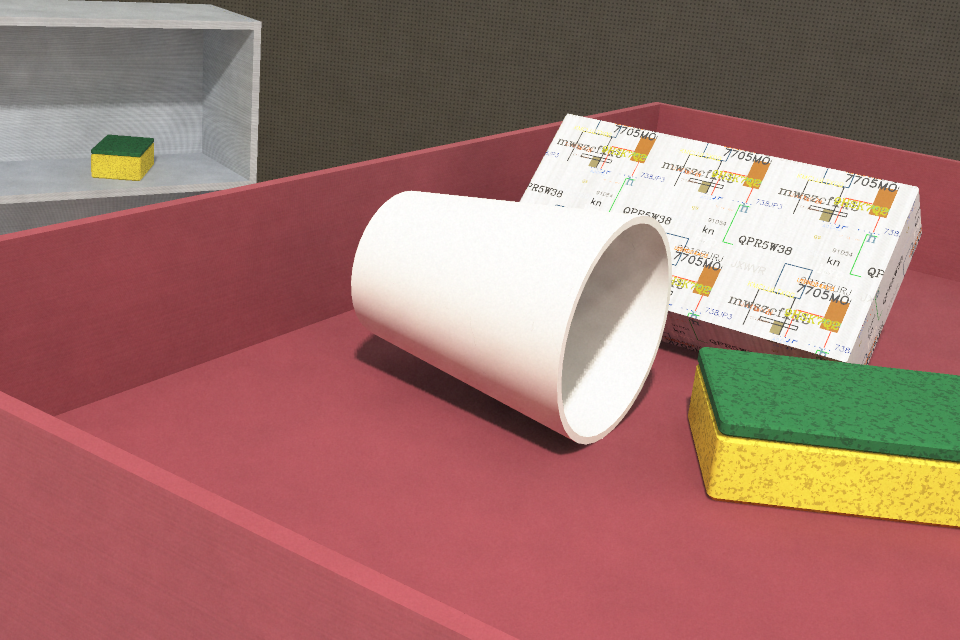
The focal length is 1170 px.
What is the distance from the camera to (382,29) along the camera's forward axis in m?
3.30

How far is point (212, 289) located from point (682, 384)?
0.21 m

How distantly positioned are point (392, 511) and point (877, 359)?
0.972ft

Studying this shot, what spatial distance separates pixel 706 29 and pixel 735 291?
2.76m

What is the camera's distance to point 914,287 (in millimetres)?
706

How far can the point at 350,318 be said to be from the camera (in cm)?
56.5

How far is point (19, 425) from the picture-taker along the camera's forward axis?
0.916 ft

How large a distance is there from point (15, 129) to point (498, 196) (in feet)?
4.14

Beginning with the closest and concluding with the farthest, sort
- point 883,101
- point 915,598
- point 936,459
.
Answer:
point 915,598 < point 936,459 < point 883,101

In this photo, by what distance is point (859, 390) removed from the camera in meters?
0.45

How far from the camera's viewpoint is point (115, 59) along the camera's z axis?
1750 mm

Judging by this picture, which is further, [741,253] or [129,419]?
[741,253]

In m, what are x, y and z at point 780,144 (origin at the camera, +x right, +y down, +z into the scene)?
(0.197, -0.115, 0.770)

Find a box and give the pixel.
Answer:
(747,237)

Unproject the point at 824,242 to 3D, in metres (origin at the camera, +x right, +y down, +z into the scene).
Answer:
(0.155, -0.035, 0.528)

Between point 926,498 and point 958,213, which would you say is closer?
point 926,498

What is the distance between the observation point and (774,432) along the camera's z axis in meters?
0.41

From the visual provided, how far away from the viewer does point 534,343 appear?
42.1 centimetres
